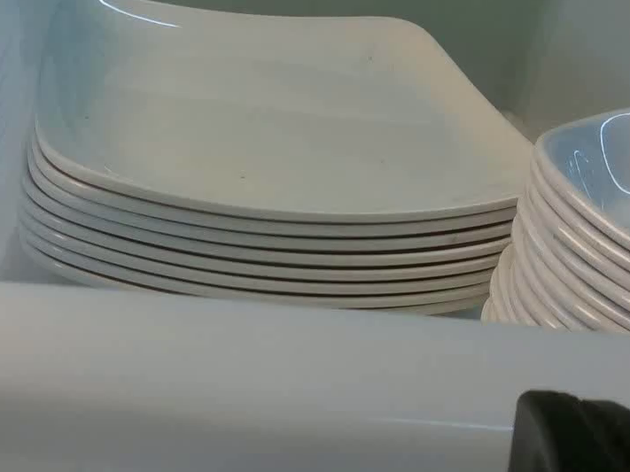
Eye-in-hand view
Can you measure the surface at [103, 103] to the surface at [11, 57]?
4.5 centimeters

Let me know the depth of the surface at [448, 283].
31.3 centimeters

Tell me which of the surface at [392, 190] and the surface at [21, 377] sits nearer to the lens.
The surface at [21, 377]

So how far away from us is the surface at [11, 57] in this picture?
35.6 centimeters

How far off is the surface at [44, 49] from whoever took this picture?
39.1 centimeters

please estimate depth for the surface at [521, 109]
59.0 centimeters

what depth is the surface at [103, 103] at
37.6 centimeters

